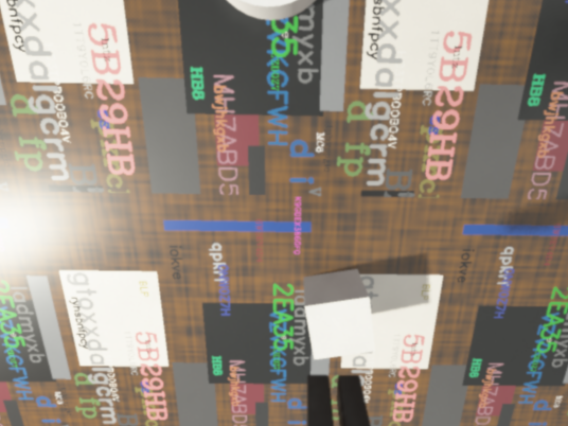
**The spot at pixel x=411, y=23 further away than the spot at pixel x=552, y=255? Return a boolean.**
false

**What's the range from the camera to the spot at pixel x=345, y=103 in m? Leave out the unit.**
0.175

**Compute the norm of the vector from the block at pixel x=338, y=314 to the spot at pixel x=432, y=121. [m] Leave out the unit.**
0.119

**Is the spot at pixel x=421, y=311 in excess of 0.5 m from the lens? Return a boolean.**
false

